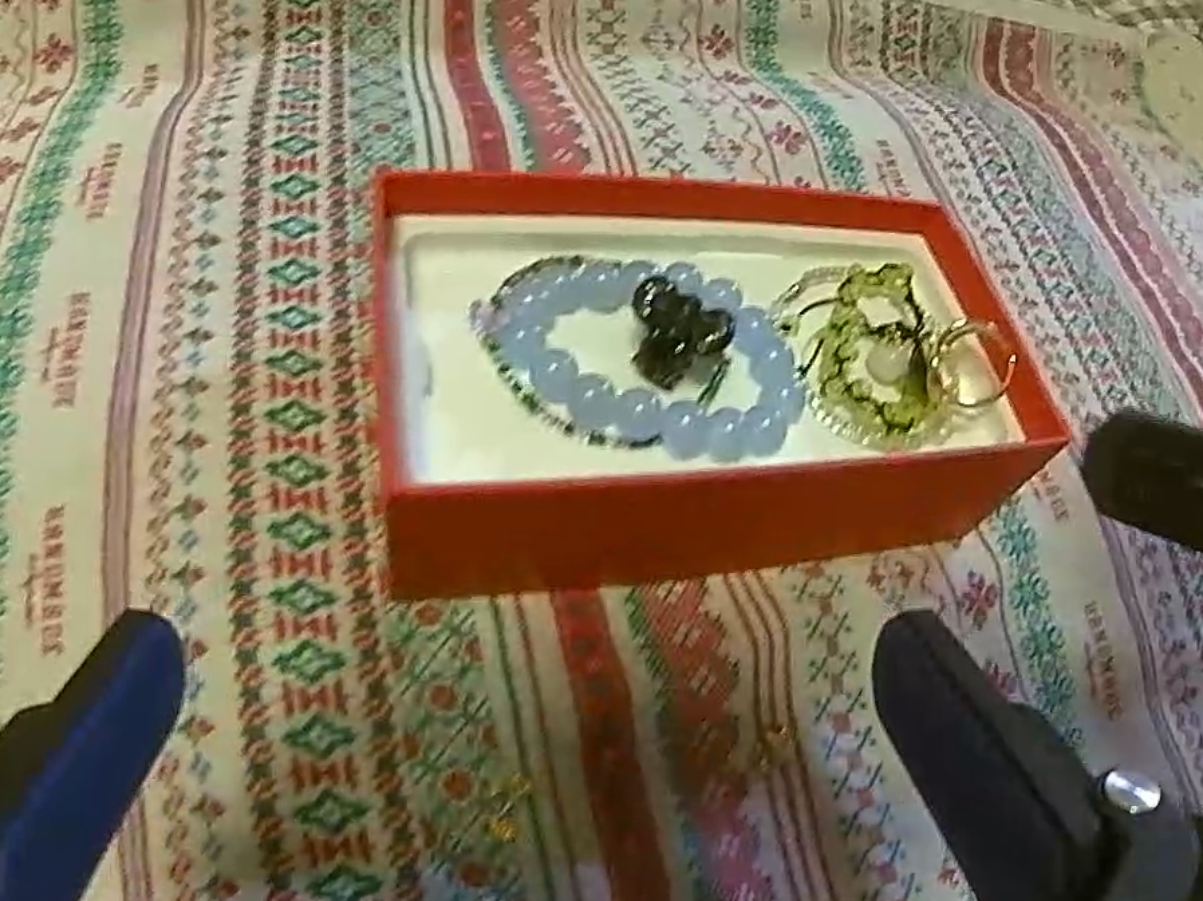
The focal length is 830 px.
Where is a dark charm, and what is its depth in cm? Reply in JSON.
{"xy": [687, 334], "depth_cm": 19.6}
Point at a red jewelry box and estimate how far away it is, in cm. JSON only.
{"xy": [583, 533], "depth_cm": 17.6}
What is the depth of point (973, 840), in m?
0.069
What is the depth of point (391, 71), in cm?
32.3
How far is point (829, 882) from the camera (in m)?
0.169
